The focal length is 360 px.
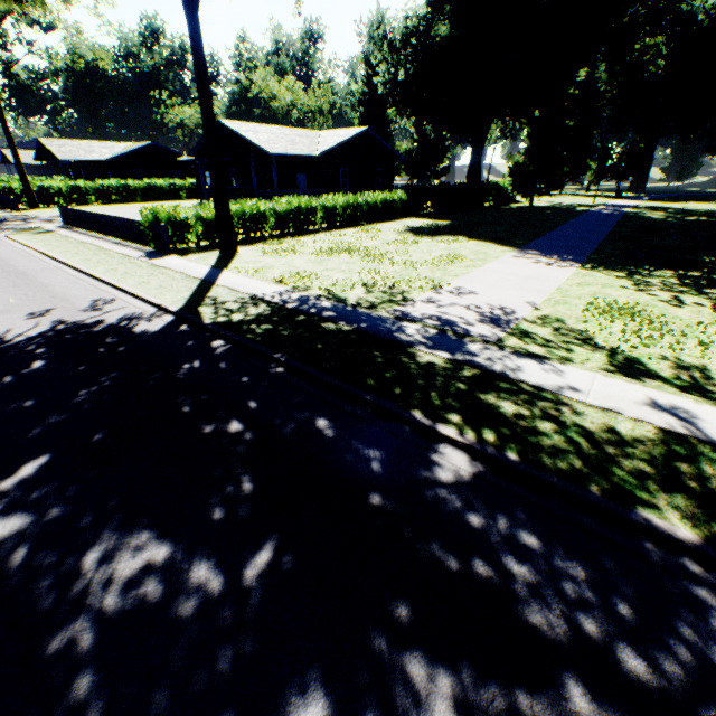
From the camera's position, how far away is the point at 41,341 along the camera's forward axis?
7.92 meters

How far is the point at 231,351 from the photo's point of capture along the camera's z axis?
24.7 ft

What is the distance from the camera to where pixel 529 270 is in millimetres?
13789

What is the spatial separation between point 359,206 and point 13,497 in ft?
83.1

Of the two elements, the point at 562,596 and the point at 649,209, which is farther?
the point at 649,209

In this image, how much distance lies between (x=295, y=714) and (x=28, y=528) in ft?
11.1

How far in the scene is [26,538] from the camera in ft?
12.1

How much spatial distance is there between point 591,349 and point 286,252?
13157 millimetres

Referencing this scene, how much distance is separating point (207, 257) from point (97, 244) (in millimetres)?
6947

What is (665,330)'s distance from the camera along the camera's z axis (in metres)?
8.57

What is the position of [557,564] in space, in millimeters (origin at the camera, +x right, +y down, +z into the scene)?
(1933, 1998, 3465)

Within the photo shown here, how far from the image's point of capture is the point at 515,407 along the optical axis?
557 cm

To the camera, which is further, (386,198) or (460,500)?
(386,198)

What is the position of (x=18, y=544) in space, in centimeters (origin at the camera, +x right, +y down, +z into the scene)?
(-344, 189, 362)

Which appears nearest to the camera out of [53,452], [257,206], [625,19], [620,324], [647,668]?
[647,668]

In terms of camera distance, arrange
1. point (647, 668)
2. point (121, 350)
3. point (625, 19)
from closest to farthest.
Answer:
point (647, 668) < point (121, 350) < point (625, 19)

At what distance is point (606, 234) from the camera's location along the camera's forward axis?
2180 centimetres

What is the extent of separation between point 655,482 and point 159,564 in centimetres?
550

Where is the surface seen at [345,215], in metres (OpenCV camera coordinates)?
(-0.95, -10.53, 26.42)

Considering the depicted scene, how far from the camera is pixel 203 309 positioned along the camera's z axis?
9.51 meters

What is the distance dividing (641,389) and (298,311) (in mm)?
7388

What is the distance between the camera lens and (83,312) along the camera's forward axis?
9.58 meters

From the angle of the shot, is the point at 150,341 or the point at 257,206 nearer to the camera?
the point at 150,341
